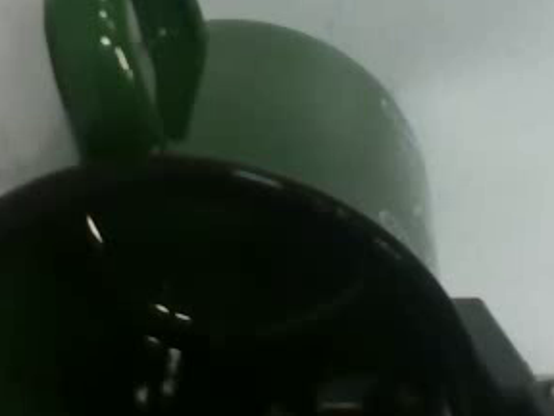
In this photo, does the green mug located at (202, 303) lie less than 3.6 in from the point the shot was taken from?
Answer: nope
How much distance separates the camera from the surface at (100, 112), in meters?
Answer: 0.150 m
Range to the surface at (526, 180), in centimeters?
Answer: 26.2 cm
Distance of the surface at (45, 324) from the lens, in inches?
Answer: 8.0 in
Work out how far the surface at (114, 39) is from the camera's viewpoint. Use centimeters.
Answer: 15.0 cm
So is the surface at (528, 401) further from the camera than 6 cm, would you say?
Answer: yep
